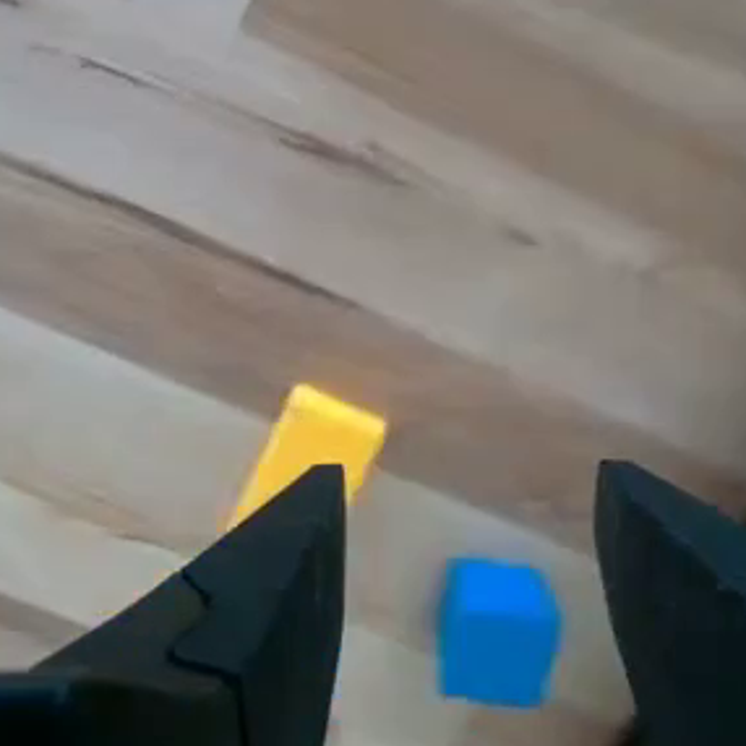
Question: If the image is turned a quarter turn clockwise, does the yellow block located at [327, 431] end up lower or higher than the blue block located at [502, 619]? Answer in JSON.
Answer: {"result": "higher"}

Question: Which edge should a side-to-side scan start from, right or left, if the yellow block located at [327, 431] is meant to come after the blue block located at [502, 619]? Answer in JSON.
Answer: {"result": "right"}

